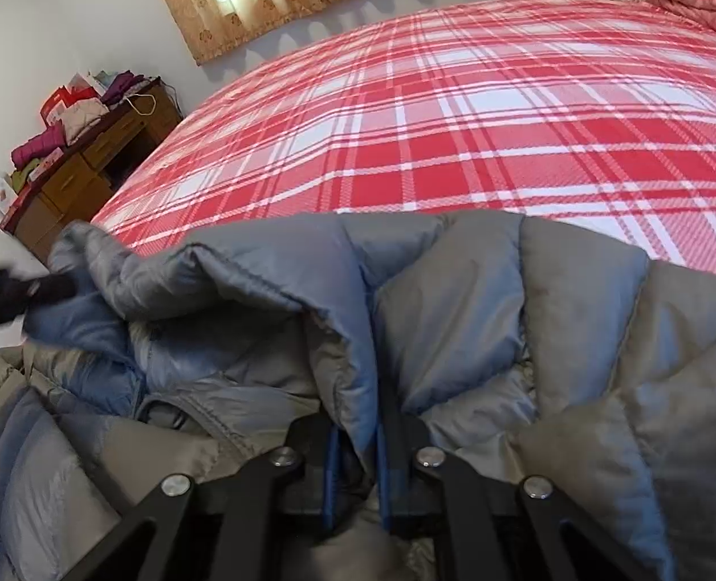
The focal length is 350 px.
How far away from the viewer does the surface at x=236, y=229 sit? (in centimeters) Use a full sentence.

In this image, the depth of the surface at x=236, y=229 is roughly 11.6 centimeters.

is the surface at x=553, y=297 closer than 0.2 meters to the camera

yes

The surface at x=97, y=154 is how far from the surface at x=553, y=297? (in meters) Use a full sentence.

The distance from the surface at x=553, y=297 to the surface at x=97, y=154 is 1.962 meters.

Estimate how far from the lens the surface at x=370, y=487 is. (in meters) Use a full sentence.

Along the camera's viewing axis, the surface at x=370, y=487 is 0.090 meters out.

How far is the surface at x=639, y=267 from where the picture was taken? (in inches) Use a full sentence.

Along the camera's viewing axis, the surface at x=639, y=267 is 3.7 inches out.

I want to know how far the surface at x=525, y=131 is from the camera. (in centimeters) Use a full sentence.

The surface at x=525, y=131 has a depth from the camera of 18.8 centimeters.

